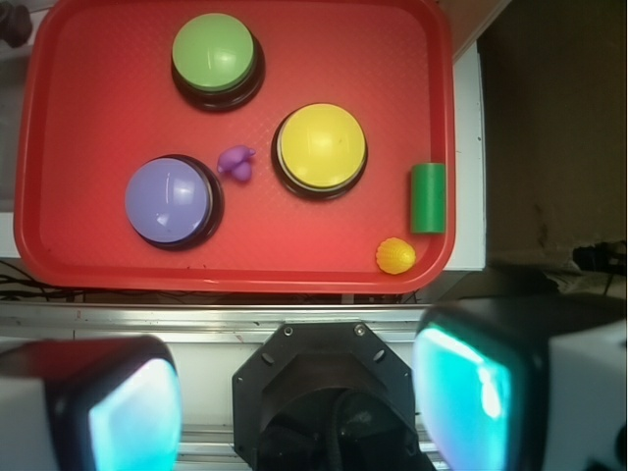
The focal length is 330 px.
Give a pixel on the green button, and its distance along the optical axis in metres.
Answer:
[215,53], 0.269 metres

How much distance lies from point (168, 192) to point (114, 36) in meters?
0.181

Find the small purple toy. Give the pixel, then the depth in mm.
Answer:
[237,163], 272 mm

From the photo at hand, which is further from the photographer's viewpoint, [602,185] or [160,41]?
[160,41]

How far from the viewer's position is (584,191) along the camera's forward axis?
0.268 metres

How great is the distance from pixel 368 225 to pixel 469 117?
14.9 cm

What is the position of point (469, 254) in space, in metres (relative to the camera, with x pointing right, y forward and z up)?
(0.164, 0.305, -0.014)

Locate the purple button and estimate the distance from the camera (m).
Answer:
(173, 202), 0.265 m

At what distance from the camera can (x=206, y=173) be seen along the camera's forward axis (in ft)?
0.919

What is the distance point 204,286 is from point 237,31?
223 millimetres

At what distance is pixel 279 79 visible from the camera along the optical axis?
304mm

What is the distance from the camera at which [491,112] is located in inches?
12.26

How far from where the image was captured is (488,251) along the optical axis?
30.7 cm

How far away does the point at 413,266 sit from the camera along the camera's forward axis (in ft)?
0.982

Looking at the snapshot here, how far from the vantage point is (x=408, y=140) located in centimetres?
30.6

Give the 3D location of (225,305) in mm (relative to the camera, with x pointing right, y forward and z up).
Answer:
(-64, 282, -57)

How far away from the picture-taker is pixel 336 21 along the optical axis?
308 millimetres

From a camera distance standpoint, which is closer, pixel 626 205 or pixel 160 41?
pixel 626 205

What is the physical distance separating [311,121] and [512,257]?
23.4 cm

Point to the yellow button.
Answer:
(319, 147)

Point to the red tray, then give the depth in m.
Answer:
(39, 246), 0.284 m
